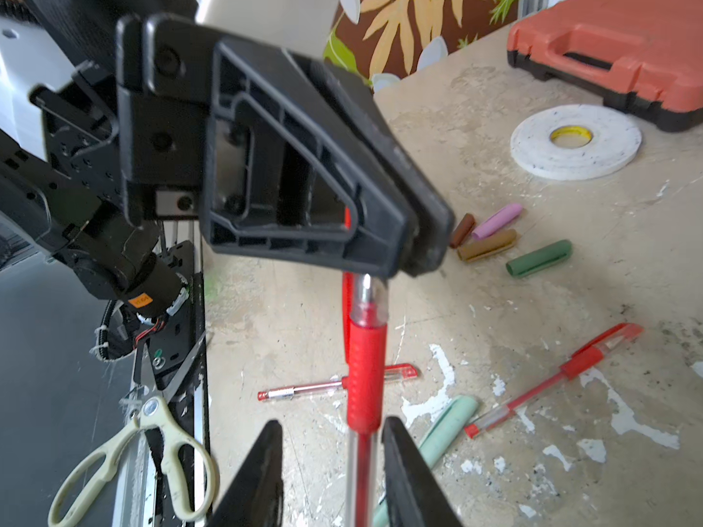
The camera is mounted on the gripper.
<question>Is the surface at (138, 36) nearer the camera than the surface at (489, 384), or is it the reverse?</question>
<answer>the surface at (138, 36)</answer>
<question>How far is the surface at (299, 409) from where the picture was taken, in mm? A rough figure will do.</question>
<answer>296 mm</answer>
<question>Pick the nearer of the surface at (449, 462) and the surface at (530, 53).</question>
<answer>the surface at (449, 462)</answer>
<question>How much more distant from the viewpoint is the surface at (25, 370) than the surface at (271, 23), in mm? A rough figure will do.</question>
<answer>304 mm</answer>
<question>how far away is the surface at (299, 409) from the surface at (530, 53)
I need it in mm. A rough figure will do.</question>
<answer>533 mm</answer>
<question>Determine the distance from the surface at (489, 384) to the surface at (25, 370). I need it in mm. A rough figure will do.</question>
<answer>568 mm</answer>
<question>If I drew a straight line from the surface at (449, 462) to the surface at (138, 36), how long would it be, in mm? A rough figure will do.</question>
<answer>284 mm</answer>
